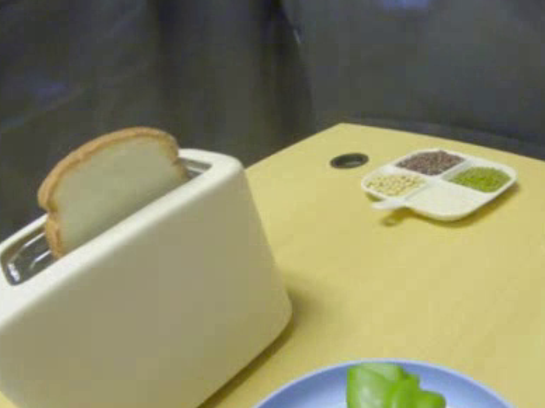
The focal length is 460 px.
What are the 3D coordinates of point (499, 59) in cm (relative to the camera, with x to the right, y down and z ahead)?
(32.2, -28.7, 63.7)

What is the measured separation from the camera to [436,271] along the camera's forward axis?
40.5cm

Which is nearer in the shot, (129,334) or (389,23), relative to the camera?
(129,334)

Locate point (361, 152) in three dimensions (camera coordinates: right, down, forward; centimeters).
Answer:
(13.0, -9.4, 69.7)

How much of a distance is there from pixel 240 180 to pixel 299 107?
684 millimetres

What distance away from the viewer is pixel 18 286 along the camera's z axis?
9.27 inches

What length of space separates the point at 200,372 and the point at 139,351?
0.058 m

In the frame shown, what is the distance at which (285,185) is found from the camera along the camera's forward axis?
2.089 feet

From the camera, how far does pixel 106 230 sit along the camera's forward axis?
26.6cm

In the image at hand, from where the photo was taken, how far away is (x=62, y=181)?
23.9 centimetres

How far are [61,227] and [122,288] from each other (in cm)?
5.6

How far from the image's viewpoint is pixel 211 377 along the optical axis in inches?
12.43

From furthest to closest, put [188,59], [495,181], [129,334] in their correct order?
[188,59]
[495,181]
[129,334]

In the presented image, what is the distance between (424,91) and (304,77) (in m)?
0.256

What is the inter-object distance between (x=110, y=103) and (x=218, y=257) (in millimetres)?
569

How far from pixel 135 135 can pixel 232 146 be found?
0.639m

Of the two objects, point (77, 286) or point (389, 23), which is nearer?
point (77, 286)

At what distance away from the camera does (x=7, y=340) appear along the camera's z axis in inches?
8.48

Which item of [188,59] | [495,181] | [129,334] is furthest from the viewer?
[188,59]

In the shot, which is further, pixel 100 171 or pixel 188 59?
pixel 188 59

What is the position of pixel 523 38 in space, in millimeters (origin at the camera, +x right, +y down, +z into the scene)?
(338, -321, 592)

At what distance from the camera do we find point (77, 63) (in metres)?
0.688

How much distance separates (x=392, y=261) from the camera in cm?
43.1
